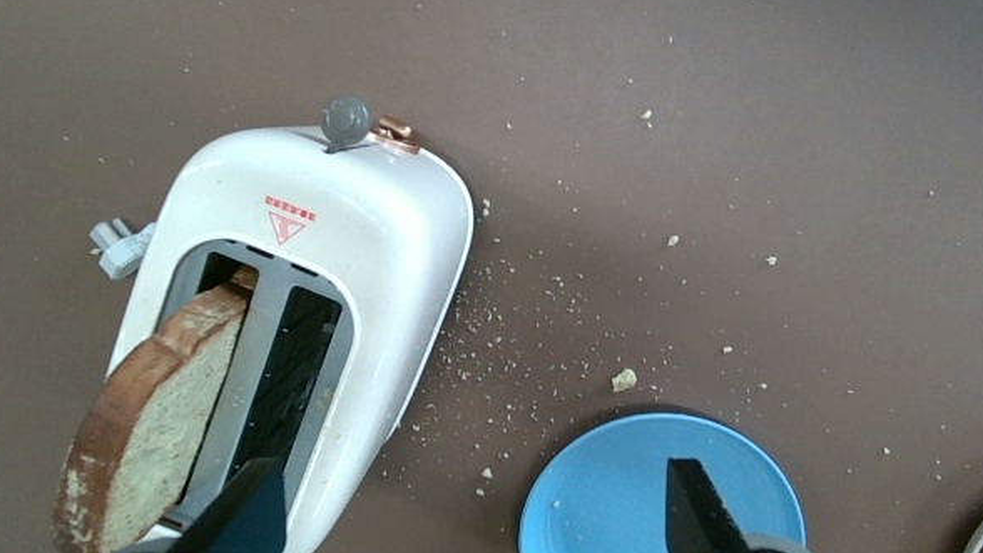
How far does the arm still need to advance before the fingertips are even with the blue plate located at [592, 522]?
29.2 cm.

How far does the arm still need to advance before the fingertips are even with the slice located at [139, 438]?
7.8 cm.

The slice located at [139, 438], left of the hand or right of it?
Left.

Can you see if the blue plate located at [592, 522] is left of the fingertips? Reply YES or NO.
NO.

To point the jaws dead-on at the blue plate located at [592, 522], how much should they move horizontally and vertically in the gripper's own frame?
Right 6.3 cm, then down 17.9 cm.

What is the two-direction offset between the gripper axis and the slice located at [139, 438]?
Left 13.4 cm, then down 2.5 cm.

